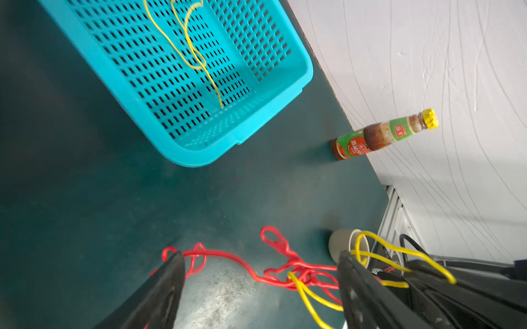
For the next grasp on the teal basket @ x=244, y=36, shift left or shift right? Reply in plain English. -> The lateral correction needed for the teal basket @ x=244, y=36 is to the left.
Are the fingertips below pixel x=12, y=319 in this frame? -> No.
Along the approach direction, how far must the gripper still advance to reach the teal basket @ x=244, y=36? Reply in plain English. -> Looking down the gripper's axis, the fingertips are behind the teal basket @ x=244, y=36 by 12.1 inches.
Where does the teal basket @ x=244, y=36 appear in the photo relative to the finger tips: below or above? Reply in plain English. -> In the photo, the teal basket @ x=244, y=36 is above the finger tips.
